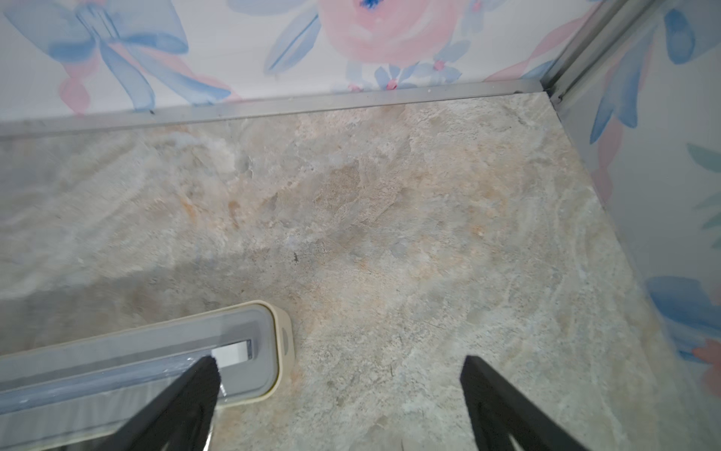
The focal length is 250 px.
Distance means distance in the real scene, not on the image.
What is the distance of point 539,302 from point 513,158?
0.146 meters

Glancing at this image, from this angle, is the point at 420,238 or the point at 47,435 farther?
the point at 420,238

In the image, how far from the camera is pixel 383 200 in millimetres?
260

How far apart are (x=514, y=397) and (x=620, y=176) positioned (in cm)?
35.7

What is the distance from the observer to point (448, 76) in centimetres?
32.5

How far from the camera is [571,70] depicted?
31.4cm

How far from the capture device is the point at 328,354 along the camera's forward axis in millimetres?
211

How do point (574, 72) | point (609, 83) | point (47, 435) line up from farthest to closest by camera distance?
point (574, 72)
point (609, 83)
point (47, 435)

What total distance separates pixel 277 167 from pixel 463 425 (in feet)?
0.891

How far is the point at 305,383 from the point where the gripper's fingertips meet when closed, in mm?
132

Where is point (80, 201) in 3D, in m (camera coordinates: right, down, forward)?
(-0.264, -0.022, 0.252)

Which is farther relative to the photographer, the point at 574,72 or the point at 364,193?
the point at 574,72

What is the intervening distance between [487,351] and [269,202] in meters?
0.237

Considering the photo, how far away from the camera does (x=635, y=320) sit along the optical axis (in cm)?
22.6

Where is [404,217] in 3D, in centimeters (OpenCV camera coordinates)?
(6.0, -0.7, 25.4)

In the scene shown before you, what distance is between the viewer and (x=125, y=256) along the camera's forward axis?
23.5 cm

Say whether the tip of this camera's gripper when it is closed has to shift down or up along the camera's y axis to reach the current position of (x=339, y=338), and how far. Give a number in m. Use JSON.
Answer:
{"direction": "down", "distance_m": 0.039}

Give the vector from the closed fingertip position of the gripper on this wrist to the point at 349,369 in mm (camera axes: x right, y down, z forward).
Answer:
(3, 60, 113)

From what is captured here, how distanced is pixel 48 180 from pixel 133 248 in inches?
4.95

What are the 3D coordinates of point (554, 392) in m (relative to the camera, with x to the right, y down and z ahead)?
(0.171, 0.127, 0.205)

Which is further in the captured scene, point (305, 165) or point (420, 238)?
point (305, 165)

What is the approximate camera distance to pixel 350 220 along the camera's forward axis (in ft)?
0.827

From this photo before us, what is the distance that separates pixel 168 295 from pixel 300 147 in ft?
0.604

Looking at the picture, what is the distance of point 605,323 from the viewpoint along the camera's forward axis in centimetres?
22.4

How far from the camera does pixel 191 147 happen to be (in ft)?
0.906

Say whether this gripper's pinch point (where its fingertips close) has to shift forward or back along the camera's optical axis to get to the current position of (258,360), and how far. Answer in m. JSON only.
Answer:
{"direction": "forward", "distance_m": 0.061}

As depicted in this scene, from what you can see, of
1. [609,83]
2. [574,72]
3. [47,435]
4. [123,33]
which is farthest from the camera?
[574,72]
